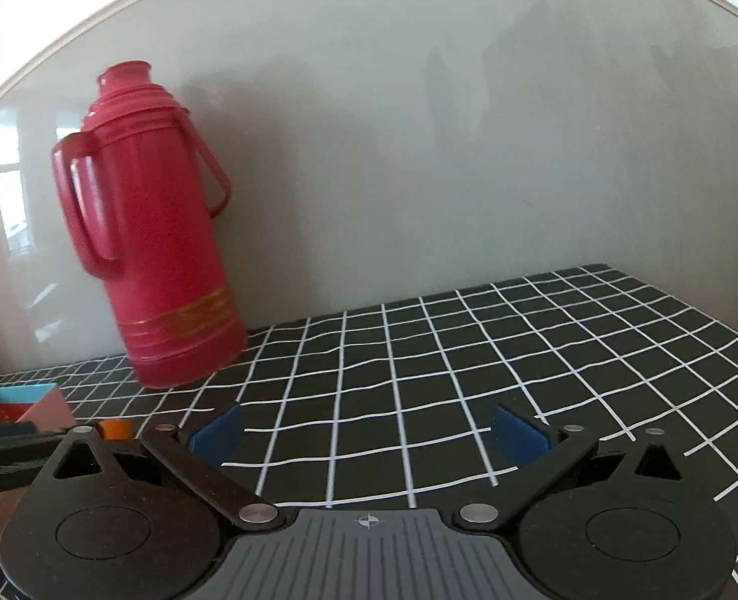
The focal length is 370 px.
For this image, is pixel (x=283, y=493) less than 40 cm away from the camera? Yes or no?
yes

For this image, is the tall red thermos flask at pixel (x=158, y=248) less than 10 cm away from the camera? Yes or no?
no

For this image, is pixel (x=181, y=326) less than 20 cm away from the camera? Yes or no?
no

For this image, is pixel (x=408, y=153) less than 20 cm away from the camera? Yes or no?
no

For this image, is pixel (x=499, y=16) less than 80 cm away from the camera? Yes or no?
yes

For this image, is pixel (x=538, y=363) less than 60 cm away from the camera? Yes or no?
yes

